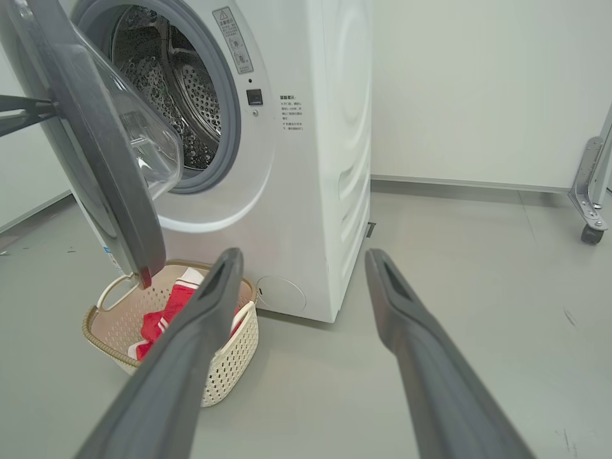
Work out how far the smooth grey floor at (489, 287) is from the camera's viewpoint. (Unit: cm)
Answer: 69.9 centimetres
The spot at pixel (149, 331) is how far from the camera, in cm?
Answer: 57.8 centimetres
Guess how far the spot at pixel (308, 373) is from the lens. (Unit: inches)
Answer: 21.9 inches
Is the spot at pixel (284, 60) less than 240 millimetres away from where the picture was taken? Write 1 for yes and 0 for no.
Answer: 0
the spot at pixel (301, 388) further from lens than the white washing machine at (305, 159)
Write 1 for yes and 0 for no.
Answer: 1
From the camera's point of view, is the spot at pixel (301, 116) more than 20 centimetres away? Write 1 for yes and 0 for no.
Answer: 1
